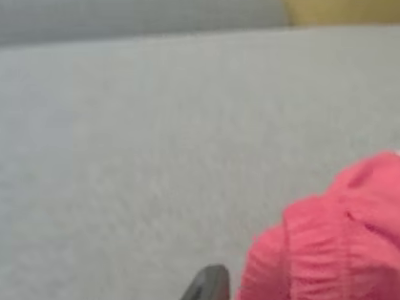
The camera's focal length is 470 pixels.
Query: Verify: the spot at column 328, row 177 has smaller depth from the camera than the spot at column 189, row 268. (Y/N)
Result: N.
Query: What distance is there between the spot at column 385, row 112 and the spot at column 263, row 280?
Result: 23.4 cm.
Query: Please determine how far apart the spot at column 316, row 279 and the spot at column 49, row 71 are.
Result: 26.0 cm.
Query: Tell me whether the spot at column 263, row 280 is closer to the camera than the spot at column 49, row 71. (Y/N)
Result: Y.
